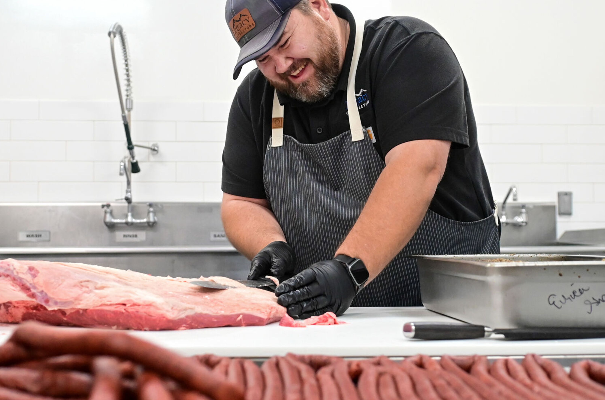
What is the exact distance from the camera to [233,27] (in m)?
1.97

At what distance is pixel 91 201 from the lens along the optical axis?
4.01 metres

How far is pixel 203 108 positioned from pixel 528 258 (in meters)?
2.94

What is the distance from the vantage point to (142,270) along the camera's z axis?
10.8ft

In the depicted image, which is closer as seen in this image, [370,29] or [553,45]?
[370,29]

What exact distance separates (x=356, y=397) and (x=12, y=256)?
9.66 ft

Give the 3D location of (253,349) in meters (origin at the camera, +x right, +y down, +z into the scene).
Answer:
(-0.09, 0.26, 1.05)

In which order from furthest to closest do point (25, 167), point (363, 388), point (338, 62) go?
point (25, 167), point (338, 62), point (363, 388)

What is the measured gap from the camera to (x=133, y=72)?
4.08 m

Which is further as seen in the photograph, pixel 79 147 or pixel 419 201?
pixel 79 147

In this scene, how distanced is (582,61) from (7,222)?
13.5ft

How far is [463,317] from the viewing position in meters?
1.39

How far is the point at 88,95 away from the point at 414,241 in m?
2.89

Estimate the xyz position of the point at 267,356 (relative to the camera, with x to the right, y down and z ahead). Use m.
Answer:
(-0.06, 0.28, 1.05)

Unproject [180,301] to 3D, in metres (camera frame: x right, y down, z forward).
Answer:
(-0.28, 0.24, 1.39)

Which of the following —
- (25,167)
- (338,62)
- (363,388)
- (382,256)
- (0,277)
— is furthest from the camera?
(25,167)

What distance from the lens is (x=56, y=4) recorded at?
4054mm

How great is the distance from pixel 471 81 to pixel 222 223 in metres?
2.14

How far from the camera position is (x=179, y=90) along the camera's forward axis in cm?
411

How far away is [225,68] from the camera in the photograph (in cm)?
416

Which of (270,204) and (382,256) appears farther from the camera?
(270,204)

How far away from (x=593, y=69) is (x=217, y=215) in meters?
2.88

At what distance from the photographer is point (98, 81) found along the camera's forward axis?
13.3ft
